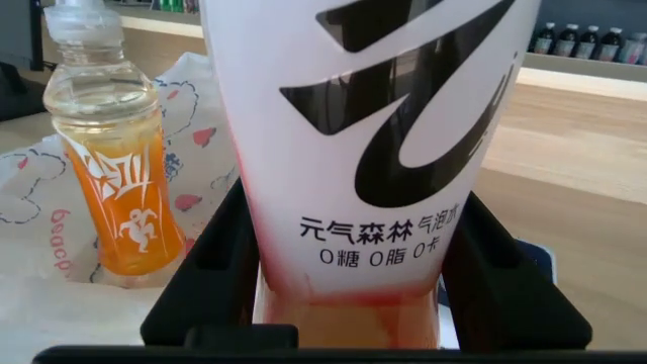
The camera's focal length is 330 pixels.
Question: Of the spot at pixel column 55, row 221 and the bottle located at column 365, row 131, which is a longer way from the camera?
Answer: The spot at pixel column 55, row 221.

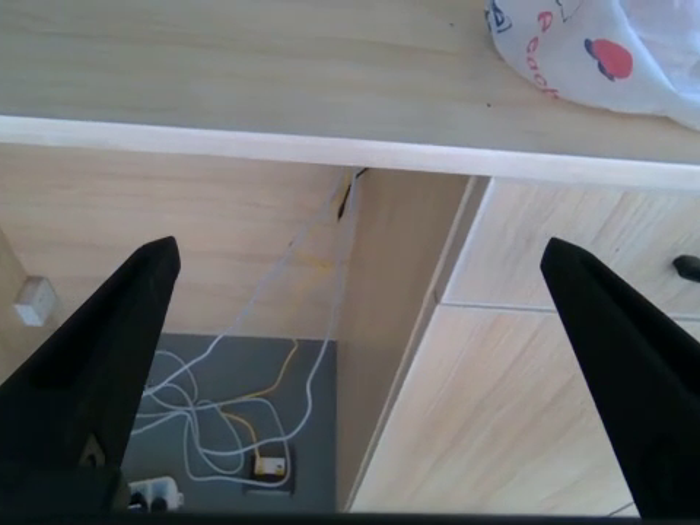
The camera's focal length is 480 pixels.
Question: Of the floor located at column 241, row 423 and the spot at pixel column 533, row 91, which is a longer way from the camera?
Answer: The floor located at column 241, row 423.

